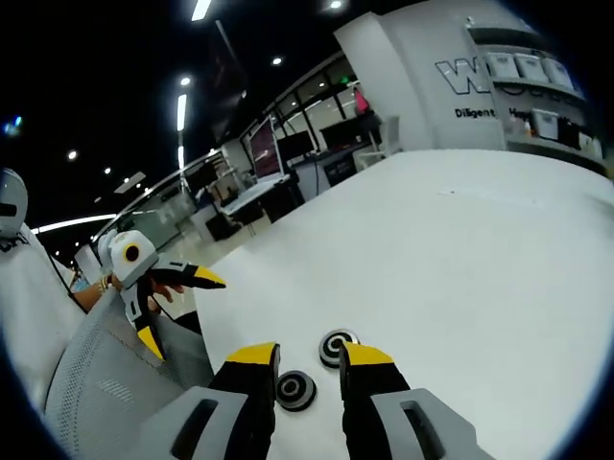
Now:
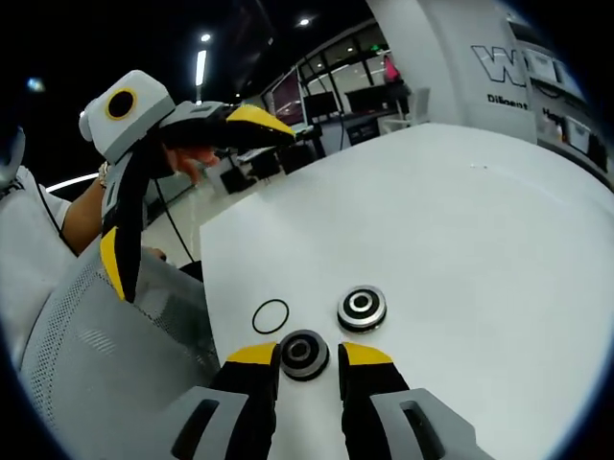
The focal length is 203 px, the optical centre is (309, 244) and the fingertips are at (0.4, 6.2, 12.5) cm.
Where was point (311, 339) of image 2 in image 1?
[299, 378]
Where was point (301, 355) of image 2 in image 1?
[292, 390]
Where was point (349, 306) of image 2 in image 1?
[328, 348]
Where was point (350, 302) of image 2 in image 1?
[328, 344]
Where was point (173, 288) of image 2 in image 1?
[170, 340]
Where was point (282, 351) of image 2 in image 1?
[277, 388]
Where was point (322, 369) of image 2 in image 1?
[310, 401]
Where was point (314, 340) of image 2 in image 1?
[301, 378]
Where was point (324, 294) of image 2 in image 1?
[309, 336]
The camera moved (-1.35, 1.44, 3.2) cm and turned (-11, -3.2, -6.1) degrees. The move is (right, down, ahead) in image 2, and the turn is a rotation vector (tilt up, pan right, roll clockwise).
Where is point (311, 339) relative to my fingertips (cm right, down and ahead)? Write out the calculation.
In image 1: (299, 378)
Lens distortion: too large to triangulate
Depth by eye ~ 14.7 cm
Right of the camera ~ 0.1 cm
Down from the camera ~ 7.5 cm
Offset = (right, down, depth) - fingertips = (0.1, 7.5, 14.7) - (0.4, 6.2, 12.5) = (-0.3, 1.3, 2.2) cm
Between the fingers? no
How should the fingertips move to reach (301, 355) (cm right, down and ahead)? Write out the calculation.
In image 1: (292, 390)
Lens distortion: too large to triangulate
Depth by eye ~ 13.9 cm
Right of the camera ~ -0.6 cm
Down from the camera ~ 8.5 cm
Offset = (right, down, depth) - fingertips = (-0.6, 8.5, 13.9) - (0.4, 6.2, 12.5) = (-1.0, 2.3, 1.4) cm
Between the fingers? no
